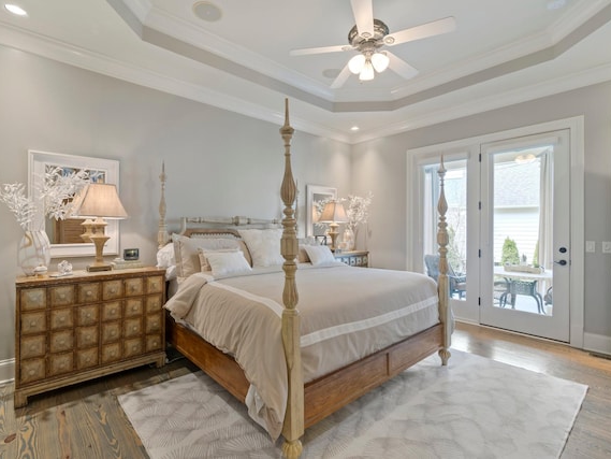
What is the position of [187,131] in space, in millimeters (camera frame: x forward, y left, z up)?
(3675, 1419, 1168)

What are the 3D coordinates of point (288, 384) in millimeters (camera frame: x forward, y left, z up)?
(1671, 96, -833)

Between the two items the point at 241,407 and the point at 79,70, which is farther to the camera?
the point at 79,70

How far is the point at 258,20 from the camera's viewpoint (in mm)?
2925

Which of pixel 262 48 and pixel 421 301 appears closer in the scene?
pixel 421 301

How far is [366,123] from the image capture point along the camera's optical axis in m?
5.05

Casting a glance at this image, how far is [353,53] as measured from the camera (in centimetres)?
348

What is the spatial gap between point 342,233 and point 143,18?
13.2 feet

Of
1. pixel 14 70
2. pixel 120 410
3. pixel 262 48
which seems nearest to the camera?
pixel 120 410

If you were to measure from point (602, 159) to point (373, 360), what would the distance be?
3327 millimetres

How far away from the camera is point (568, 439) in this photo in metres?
1.99

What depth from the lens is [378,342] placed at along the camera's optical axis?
2263 millimetres

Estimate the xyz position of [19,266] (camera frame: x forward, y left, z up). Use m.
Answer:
(2.37, 2.25, -0.29)

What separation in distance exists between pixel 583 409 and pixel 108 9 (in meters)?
4.65

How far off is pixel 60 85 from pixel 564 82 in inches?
206

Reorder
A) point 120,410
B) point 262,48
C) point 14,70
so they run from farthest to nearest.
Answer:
point 262,48
point 14,70
point 120,410

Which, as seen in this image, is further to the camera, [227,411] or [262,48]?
[262,48]

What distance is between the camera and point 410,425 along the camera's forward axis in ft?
6.82

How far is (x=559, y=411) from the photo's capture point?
7.40ft

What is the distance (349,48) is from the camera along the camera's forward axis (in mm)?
2634

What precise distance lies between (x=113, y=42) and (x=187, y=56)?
650 mm

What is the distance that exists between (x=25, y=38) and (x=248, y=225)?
2.81 metres

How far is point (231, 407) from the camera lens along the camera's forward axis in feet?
7.38
